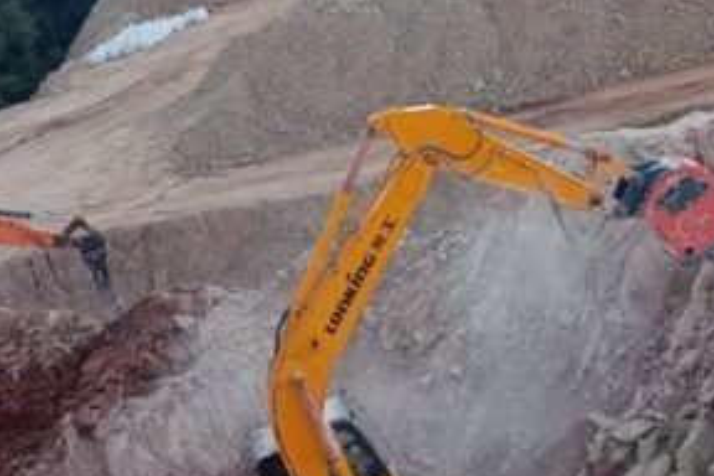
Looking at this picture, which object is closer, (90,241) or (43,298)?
(90,241)

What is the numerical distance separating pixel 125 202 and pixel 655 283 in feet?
41.6

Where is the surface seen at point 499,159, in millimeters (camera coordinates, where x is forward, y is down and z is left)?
(10809, -667, -1216)

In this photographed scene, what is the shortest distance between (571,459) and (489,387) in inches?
68.8

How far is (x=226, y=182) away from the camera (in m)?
23.0

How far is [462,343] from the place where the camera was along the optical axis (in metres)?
15.1

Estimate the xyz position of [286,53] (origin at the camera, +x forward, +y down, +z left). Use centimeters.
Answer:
(2465, -359, 138)

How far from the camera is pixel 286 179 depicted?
72.0 ft

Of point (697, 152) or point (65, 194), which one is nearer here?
point (697, 152)

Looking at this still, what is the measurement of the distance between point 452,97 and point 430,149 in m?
12.8

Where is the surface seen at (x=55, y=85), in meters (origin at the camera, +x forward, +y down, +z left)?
(40.38, -4.86, 9.60)

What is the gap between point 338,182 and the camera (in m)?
20.6

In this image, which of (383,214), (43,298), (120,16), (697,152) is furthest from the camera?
(120,16)

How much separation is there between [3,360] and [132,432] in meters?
3.34

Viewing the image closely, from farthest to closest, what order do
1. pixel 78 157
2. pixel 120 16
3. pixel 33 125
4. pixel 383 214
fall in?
pixel 120 16 → pixel 33 125 → pixel 78 157 → pixel 383 214

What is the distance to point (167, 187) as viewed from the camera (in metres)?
23.7

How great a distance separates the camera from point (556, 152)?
1153 centimetres

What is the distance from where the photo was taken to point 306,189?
20831 mm

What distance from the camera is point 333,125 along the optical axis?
23492 millimetres

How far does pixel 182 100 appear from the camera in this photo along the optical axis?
28.6 metres

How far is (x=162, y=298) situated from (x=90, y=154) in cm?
1114

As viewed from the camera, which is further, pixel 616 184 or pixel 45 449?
pixel 45 449

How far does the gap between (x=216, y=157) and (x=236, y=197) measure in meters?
2.68
